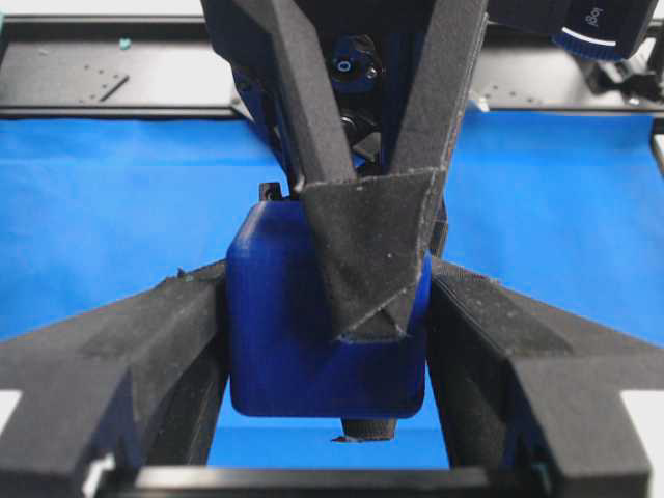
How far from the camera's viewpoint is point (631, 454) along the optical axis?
7.4 cm

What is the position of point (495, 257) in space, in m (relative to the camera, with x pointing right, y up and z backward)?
(0.146, -0.012, -0.552)

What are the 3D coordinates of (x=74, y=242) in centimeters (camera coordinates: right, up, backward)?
(-21.1, 0.2, -56.5)

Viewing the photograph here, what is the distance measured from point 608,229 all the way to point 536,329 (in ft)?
1.696

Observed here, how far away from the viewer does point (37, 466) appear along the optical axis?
75mm

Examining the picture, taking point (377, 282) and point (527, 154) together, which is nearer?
point (377, 282)

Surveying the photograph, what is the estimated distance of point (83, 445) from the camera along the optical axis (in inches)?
3.08

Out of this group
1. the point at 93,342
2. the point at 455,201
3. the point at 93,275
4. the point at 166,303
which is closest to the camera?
the point at 93,342

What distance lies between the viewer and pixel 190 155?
630 mm

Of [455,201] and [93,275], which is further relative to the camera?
[455,201]

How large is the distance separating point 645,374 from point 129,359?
7.1 cm

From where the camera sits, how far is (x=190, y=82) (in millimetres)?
710

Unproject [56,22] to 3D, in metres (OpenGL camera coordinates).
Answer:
(-0.306, 0.257, -0.761)

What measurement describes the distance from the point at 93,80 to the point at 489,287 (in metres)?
0.673

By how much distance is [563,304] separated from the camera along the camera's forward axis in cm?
52.2

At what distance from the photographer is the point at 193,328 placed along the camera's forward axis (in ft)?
0.380

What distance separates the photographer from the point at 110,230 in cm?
57.3

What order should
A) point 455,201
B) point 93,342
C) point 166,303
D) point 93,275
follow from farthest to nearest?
point 455,201 → point 93,275 → point 166,303 → point 93,342

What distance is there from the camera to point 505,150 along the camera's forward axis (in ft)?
2.070

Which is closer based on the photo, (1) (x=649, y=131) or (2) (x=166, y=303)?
(2) (x=166, y=303)

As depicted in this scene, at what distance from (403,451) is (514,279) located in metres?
0.178

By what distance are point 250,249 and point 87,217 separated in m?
0.493

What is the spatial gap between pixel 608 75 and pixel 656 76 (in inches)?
1.89
